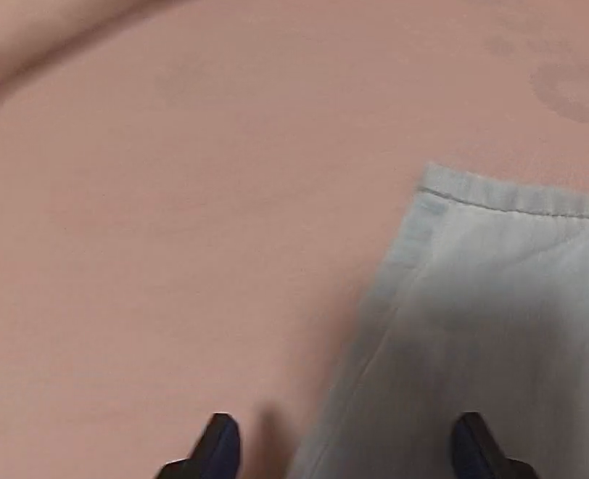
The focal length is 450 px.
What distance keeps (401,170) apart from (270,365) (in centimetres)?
10.2

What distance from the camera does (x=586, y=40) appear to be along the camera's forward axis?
0.657 ft

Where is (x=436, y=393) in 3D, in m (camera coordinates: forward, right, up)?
(0.143, 0.049, -0.053)

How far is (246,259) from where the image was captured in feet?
0.650

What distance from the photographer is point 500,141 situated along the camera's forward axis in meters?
0.187

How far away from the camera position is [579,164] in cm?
16.9

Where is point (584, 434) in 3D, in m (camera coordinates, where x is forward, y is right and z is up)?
(0.118, 0.098, -0.064)

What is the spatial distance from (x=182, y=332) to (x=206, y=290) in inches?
0.84

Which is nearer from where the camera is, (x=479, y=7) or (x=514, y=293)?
(x=514, y=293)

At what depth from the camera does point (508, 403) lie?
0.434ft

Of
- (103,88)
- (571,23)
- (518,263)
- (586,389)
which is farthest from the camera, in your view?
(103,88)

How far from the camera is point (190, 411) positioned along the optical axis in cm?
16.9

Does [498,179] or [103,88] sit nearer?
[498,179]

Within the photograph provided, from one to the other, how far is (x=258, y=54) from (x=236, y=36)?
34mm

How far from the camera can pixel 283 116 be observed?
0.235m

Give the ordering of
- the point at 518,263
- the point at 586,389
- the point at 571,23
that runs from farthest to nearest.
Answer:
the point at 571,23
the point at 518,263
the point at 586,389

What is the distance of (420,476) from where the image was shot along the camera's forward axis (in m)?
0.130

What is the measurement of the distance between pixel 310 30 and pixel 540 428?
0.831 feet

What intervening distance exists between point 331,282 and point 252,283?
35 mm

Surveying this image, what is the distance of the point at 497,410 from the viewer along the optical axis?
0.132m

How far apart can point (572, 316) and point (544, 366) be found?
0.022 m

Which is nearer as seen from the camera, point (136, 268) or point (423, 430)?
point (423, 430)

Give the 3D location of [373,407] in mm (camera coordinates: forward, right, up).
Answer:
(148, 27, -59)
